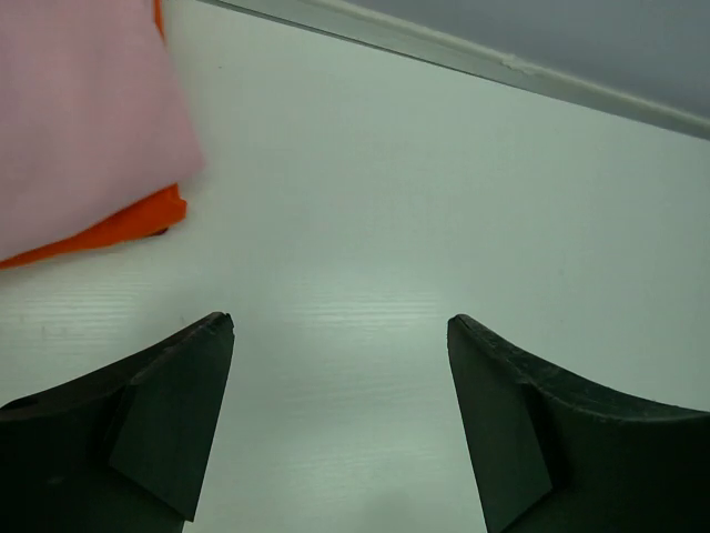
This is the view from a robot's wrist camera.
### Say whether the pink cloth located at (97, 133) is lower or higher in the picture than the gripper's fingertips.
higher

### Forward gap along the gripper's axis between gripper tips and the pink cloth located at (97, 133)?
4.9 inches

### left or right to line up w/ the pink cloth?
left

